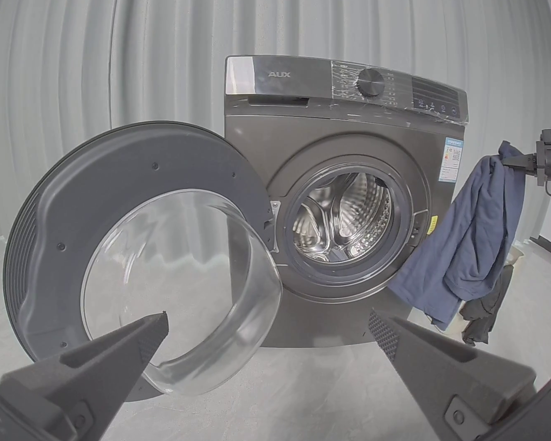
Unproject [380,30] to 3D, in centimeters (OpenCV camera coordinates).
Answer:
(52.2, -89.6, 74.7)

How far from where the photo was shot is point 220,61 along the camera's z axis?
756mm

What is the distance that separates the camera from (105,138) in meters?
0.173

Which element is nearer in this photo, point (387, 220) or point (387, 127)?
point (387, 127)

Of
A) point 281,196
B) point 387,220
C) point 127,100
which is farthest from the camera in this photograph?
point 127,100

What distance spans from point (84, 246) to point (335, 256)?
760 mm

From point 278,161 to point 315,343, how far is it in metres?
0.597

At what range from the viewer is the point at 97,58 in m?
0.638

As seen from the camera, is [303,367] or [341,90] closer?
[341,90]

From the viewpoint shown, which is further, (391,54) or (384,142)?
(391,54)

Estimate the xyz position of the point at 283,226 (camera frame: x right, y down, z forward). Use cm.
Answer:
(1.9, 1.4, 50.5)

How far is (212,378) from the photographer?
0.951 ft

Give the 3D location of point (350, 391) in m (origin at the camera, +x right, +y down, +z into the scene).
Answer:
(0.232, 0.524, 0.544)

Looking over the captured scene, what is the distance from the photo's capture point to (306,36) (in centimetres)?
76.0

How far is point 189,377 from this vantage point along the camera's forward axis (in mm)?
288

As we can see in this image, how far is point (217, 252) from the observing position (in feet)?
1.140

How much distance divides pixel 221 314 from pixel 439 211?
0.591 meters

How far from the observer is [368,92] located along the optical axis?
0.366m

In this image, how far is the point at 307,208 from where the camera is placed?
790 mm

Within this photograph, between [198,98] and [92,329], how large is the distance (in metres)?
0.924

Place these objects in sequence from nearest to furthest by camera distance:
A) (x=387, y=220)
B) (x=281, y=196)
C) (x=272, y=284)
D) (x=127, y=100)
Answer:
1. (x=272, y=284)
2. (x=281, y=196)
3. (x=387, y=220)
4. (x=127, y=100)

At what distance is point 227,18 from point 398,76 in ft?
2.550

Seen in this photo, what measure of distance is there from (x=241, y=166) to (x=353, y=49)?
0.919 meters
